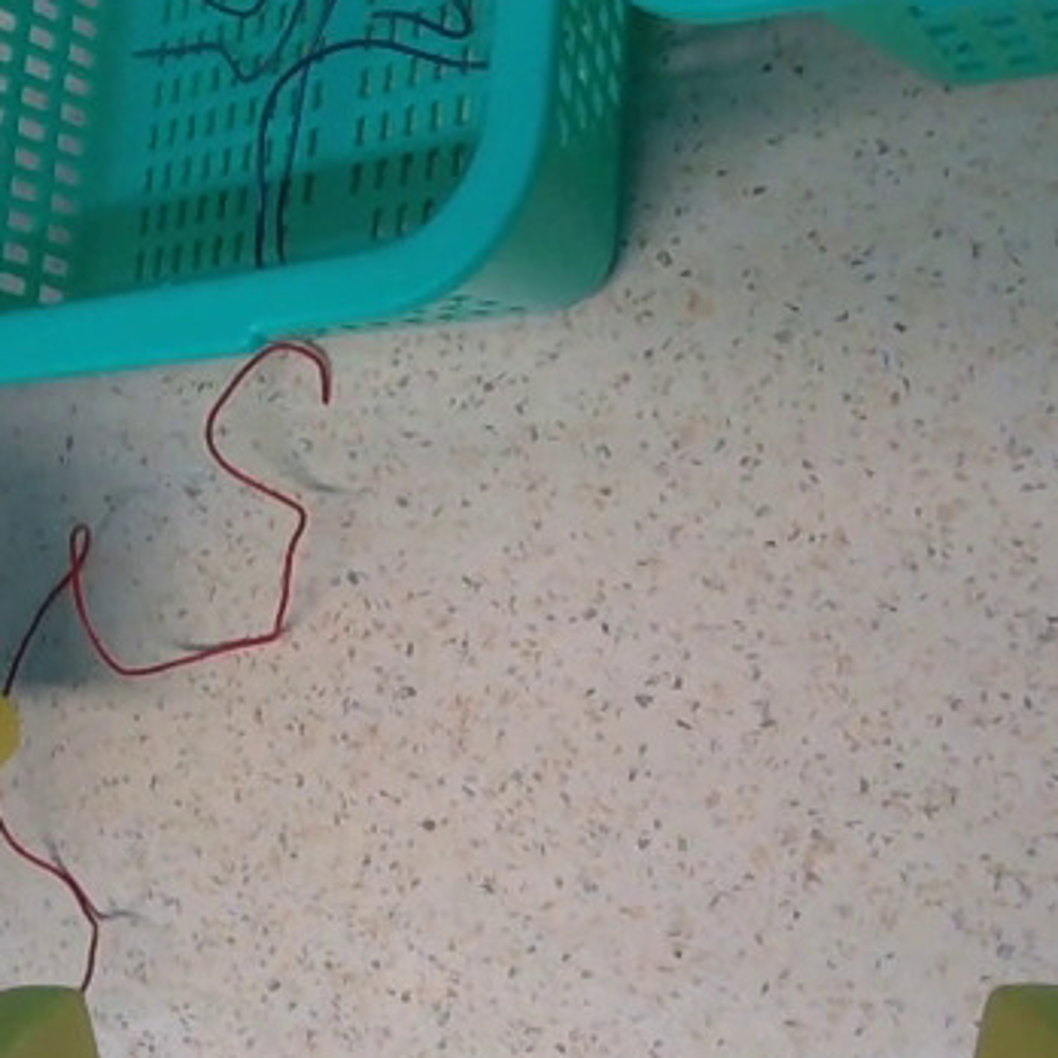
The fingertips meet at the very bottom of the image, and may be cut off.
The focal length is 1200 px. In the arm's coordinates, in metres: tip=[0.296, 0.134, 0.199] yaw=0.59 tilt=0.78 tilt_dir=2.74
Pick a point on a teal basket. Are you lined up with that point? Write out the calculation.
Teal basket: at (13, 177)
Where the gripper would land, going straight down: (951, 889)
Offset right in the image ~ -0.267 m
Offset up in the image ~ 0.222 m
Image right, in the arm's axes = (cos(yaw), sin(yaw)) = (cos(0.59), sin(0.59)) = (0.831, 0.556)
Image up, in the arm's axes = (-sin(yaw), cos(yaw)) = (-0.556, 0.831)
Move = offset right * image right + offset up * image up = -0.267 * (0.831, 0.556) + 0.222 * (-0.556, 0.831) = (-0.345, 0.036) m
New position = tip + move = (0.296, 0.134) + (-0.345, 0.036) = (-0.049, 0.170) m
Distance to move = sqrt((-0.345)**2 + 0.036**2) = 0.347 m
Lined up (within 0.02 m)? 0.347 >= 0.02, so no
